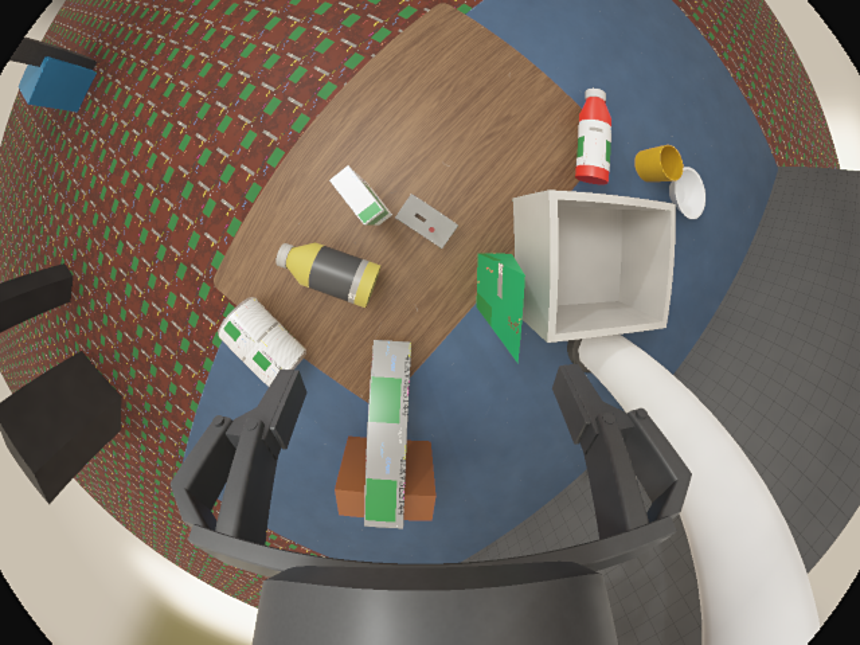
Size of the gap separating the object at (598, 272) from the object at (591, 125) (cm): 2.4
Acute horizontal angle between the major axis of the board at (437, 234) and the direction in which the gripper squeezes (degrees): 35
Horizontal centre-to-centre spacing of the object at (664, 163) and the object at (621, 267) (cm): 20.8
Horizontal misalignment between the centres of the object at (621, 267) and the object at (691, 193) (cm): 24.7
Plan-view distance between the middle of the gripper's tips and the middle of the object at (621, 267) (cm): 22.2
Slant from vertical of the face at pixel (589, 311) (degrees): 0
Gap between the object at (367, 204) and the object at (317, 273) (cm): 4.4
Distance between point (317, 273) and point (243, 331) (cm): 12.2
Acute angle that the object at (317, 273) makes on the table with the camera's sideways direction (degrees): 22
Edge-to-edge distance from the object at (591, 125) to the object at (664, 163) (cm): 7.0
